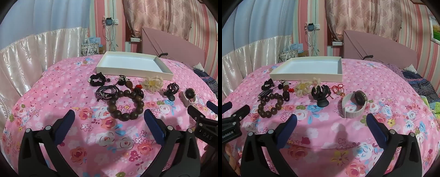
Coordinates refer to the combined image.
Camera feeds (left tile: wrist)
- The pink floral bedspread @ [68, 88] — depth? A rough figure will do.
- Approximately 263 millimetres.
- Say how much deeper point [151, 107] sits than point [143, 151]. A rough figure will do.
- Approximately 82 millimetres.
- Find the distance between point [115, 42] and the camera. A rough figure will do.
- Approximately 1138 millimetres.
- The pink floral bedspread @ [68, 88] from point [75, 91], distance? A rough figure will do.
- Approximately 34 millimetres.
- nearer the camera? point [148, 100] or point [107, 135]
- Point [107, 135].
- Report the point-to-point distance between point [143, 151] and point [148, 100]. A rough figure will do.
- Approximately 140 millimetres.
- Under 49 millimetres from the camera, point [91, 158]?
- No.
- Tell me the distance from the camera to point [75, 91]. A rough figure will do.
- Approximately 254 millimetres.
